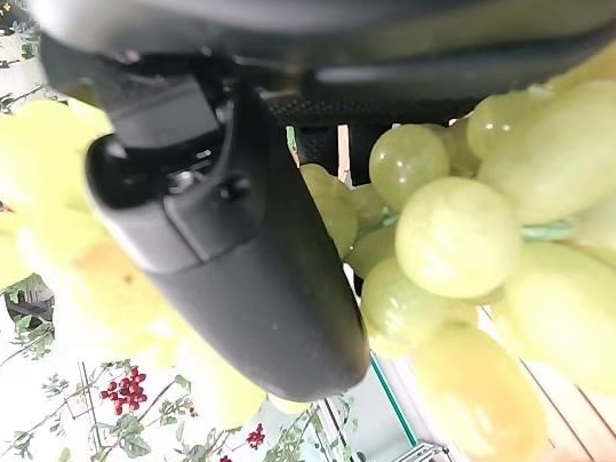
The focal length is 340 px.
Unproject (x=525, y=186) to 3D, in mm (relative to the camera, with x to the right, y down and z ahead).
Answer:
(47, -10, 72)

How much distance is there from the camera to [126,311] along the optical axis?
84 mm

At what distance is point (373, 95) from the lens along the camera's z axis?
0.213 ft

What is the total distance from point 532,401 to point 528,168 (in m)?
0.060

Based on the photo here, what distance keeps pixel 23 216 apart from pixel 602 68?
5.61 inches

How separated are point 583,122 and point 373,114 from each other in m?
0.041

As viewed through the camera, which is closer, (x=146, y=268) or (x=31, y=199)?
(x=146, y=268)

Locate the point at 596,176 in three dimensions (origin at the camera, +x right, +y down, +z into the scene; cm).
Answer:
(5.8, -1.1, 6.7)

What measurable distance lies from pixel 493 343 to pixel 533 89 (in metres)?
0.063

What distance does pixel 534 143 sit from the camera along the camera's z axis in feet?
0.231

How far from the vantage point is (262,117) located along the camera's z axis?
0.061 m

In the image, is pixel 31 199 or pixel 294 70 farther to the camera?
pixel 31 199

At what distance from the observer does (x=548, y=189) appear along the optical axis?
7.0 cm

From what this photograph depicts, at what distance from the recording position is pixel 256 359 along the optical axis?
8.1cm

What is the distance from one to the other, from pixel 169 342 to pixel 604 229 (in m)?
0.109

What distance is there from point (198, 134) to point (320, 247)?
0.034 m

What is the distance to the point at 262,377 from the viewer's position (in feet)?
0.276

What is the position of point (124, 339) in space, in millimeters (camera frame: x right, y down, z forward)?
(-45, 27, 88)

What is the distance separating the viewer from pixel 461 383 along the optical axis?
0.081m

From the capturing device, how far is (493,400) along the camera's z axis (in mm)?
80
